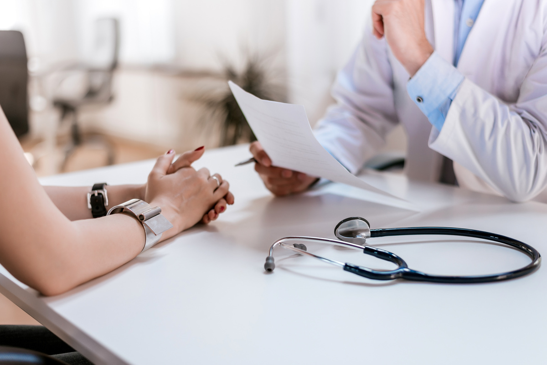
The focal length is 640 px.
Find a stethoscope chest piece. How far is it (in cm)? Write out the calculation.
Position in the image: (353, 230)
Edges: (334, 229), (369, 231)
Size in the image = sqrt((369 - 334)^2 + (231 - 229)^2) = 35 px
Actual size: about 4.5 cm
Depth = focal length * actual size / size in the image = 640 * 4.5 / 35 = 82.3 cm
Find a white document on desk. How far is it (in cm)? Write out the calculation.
Position in the image: (293, 140)
Edges: (228, 82), (399, 199)
Size in the image = sqrt((399 - 228)^2 + (199 - 82)^2) = 207 px
Actual size: about 28.5 cm
Depth = focal length * actual size / size in the image = 640 * 28.5 / 207 = 88.1 cm
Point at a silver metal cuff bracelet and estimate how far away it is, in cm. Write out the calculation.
Position in the image: (145, 218)
Edges: (122, 203), (162, 233)
Size in the image = sqrt((162 - 122)^2 + (233 - 203)^2) = 50 px
Actual size: about 6.2 cm
Depth = focal length * actual size / size in the image = 640 * 6.2 / 50 = 79.4 cm
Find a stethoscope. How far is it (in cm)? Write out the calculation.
Position in the image: (363, 232)
Edges: (273, 245), (539, 260)
Size in the image = sqrt((539 - 273)^2 + (260 - 245)^2) = 266 px
Actual size: about 31.4 cm
Depth = focal length * actual size / size in the image = 640 * 31.4 / 266 = 75.5 cm
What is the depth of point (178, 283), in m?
0.710
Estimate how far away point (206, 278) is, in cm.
72.0
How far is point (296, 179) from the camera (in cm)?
101.4
